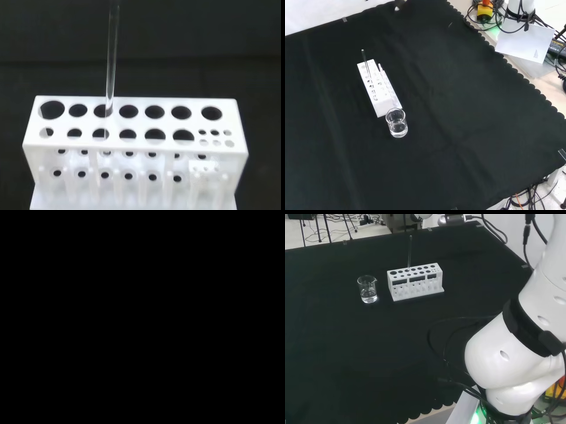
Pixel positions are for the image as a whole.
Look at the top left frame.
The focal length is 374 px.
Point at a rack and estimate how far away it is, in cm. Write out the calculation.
Position in the image: (137, 144)
Endpoints: (24, 149), (245, 162)
Size in pixels = √((245 - 24)² + (162 - 149)²) = 221 px
Real size ≈ 22.6 cm
Depth = focal length × real size / size in pixels = 374 × 22.6 / 221 = 38.2 cm
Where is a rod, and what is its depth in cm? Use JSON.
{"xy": [111, 52], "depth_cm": 34.4}
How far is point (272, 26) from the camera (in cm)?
63.5
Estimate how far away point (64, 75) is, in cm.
59.3
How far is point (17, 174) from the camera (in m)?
0.473
